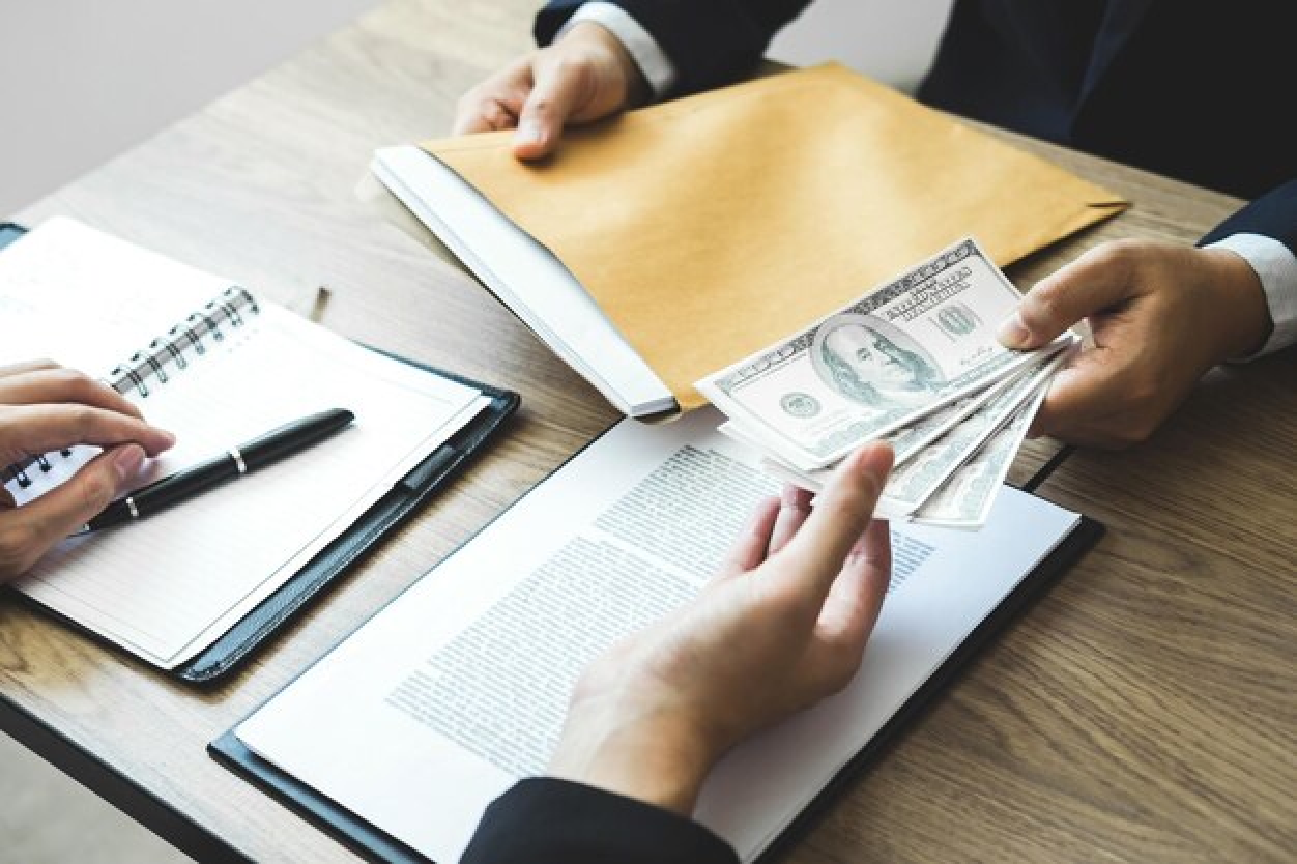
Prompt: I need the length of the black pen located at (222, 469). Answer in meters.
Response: 0.142 meters.

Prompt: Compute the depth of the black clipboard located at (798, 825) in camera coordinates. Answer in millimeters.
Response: 777 millimeters.

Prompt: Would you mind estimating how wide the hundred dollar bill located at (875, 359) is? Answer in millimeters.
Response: 62 millimeters.

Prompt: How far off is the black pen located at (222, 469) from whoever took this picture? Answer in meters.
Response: 0.937 meters.

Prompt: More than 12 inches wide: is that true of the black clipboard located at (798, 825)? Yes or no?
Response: No.

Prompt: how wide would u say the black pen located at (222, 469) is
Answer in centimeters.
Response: 1.2 centimeters.

